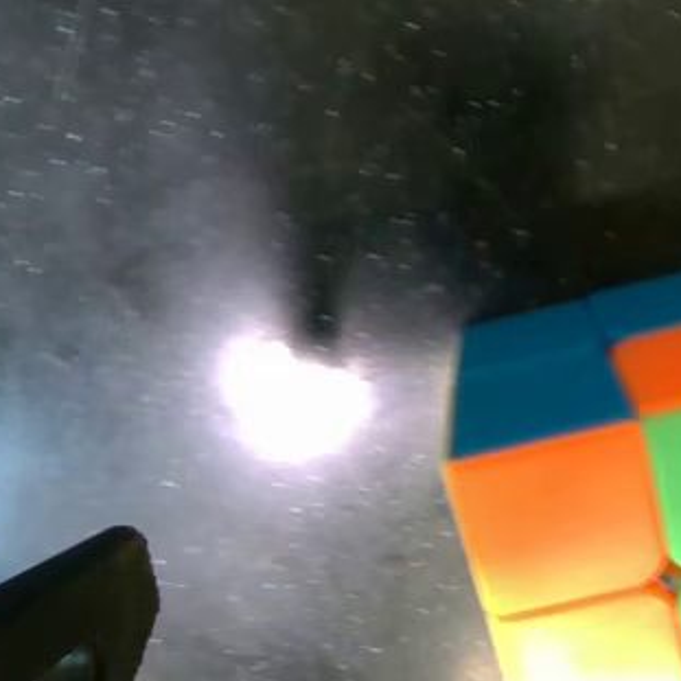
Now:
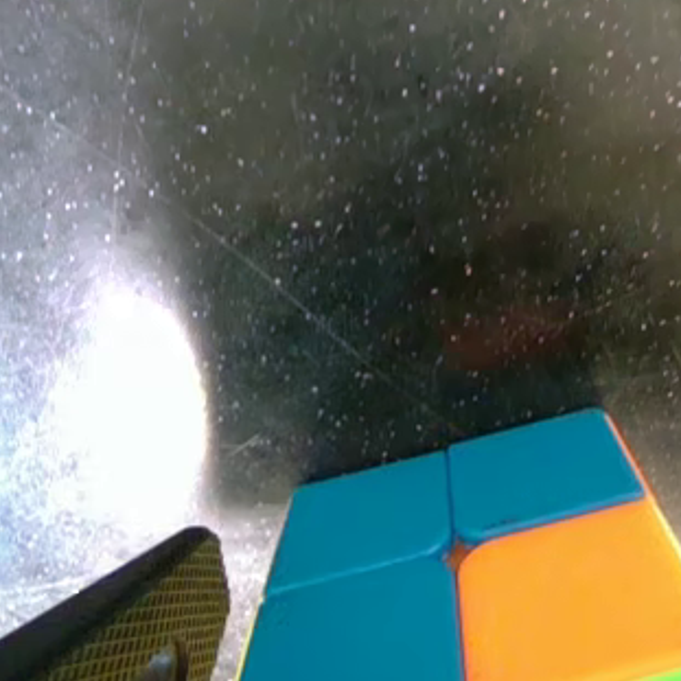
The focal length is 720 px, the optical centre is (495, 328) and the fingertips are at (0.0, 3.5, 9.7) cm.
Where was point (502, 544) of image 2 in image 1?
[643, 339]
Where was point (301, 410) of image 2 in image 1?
[468, 262]
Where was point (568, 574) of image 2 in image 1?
out of view
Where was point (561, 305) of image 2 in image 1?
out of view
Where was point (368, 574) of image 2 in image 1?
[539, 361]
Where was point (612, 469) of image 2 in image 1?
out of view
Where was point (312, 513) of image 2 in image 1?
[482, 338]
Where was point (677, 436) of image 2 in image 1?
out of view
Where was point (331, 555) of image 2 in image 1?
[505, 355]
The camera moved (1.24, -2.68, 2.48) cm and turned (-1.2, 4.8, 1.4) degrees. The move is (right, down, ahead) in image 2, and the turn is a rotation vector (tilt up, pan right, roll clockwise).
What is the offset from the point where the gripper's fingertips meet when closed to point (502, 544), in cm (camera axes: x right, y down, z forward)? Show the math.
Same point in image 1: (643, 339)
Lens distortion: small
With the camera's turn undone = (643, 339) rotated by (1.2, -4.8, -1.4) degrees = (581, 321)
Disparity in y = 321 - 544 = -223 px
Pixels from centre = 321 - 328 = -7 px
Depth = (focal length × move down - pixels from centre × move ahead) / disparity = (720 × (-2.68) - (-7) × 2.48) / (-223) = (-1929.6 - (-17.36)) / (-223) = -1912.24 / (-223) = 8.6 cm
Right of the camera = (x - centre x) × depth / focal length = (502 - 495) × 8.6 / 720 = 0.1 cm
Down from the camera = (y - centre y) × depth / focal length = (544 - 328) × 8.6 / 720 = 2.6 cm
Offset = (right, down, depth) - fingertips = (0.1, 2.6, 8.6) - (0.0, 3.5, 9.7) = (0.1, -0.9, -1.1) cm
Would closing now pinch that exact spot? maybe
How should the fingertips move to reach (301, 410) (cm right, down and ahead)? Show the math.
Same point in image 1: (468, 262)
Lens distortion: small
With the camera's turn undone = (468, 262) rotated by (1.2, -4.8, -1.4) degrees = (405, 248)
Disparity in y = 248 - 410 = -162 px
Pixels from centre = 248 - 328 = -80 px
Depth = (focal length × move down - pixels from centre × move ahead) / disparity = (720 × (-2.68) - (-80) × 2.48) / (-162) = (-1929.6 - (-198.4)) / (-162) = -1731.2 / (-162) = 10.7 cm
Right of the camera = (x - centre x) × depth / focal length = (301 - 495) × 10.7 / 720 = -2.9 cm
Down from the camera = (y - centre y) × depth / focal length = (410 - 328) × 10.7 / 720 = 1.2 cm
Offset = (right, down, depth) - fingertips = (-2.9, 1.2, 10.7) - (0.0, 3.5, 9.7) = (-2.9, -2.3, 1.0) cm
Would closing now pinch that exact spot? no
